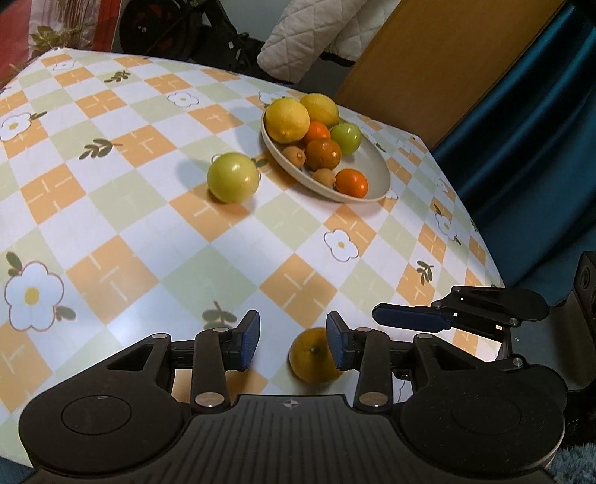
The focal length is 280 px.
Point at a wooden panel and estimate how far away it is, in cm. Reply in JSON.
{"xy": [440, 63], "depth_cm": 49.9}
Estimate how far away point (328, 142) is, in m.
0.310
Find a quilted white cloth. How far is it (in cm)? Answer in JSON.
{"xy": [309, 41], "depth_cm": 63.9}
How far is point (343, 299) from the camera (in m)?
0.261
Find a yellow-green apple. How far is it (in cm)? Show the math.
Position in the image: (233, 178)
Edge pixels: (206, 177), (259, 177)
Apparent size = 259 - 206 = 53 px
Actual size ≈ 4.7 cm
Depth = focal length × actual size / apparent size = 280 × 4.7 / 53 = 24.8 cm
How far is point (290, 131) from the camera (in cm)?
30.7
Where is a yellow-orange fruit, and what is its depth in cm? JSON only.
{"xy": [313, 356], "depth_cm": 18.3}
